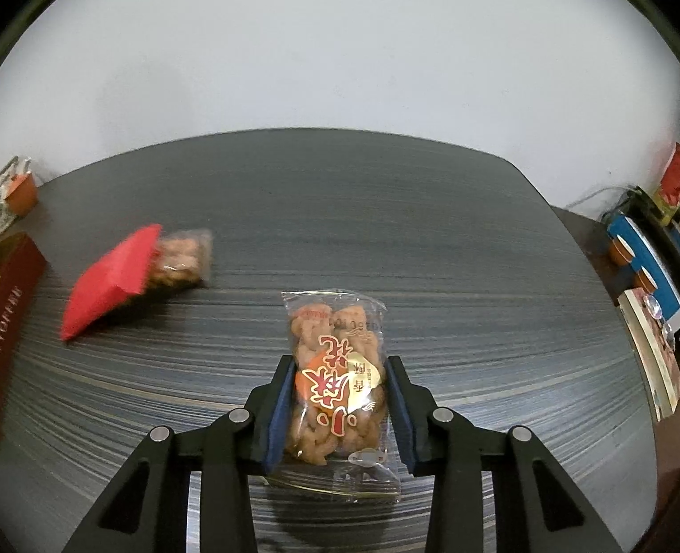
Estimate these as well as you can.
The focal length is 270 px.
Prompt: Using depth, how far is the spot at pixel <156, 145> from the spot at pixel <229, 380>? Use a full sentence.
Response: Going straight from the spot at pixel <156, 145> to the spot at pixel <229, 380> covers 17.0 inches.

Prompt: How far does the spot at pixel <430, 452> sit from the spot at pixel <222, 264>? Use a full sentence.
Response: From the spot at pixel <222, 264> to the spot at pixel <430, 452> it is 7.2 inches.

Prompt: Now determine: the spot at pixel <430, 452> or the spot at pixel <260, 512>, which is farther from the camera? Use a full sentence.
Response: Ranking the spot at pixel <430, 452> and the spot at pixel <260, 512> by depth, the farther comes out as the spot at pixel <260, 512>.

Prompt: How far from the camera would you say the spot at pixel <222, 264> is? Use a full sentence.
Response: The camera's distance to the spot at pixel <222, 264> comes out to 7.6 inches.

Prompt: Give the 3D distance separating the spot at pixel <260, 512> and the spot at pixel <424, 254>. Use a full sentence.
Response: Between the spot at pixel <260, 512> and the spot at pixel <424, 254>, the distance is 8.3 inches.

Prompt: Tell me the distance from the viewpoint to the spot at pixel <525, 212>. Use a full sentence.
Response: The distance from the camera to the spot at pixel <525, 212> is 11.6 inches.

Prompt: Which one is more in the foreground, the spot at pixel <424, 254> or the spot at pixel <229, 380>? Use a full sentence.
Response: When the spot at pixel <424, 254> and the spot at pixel <229, 380> are compared by distance to the camera, the closer is the spot at pixel <229, 380>.

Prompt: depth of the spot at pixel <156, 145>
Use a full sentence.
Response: From the viewpoint of this photo, the spot at pixel <156, 145> is 13.9 inches away.

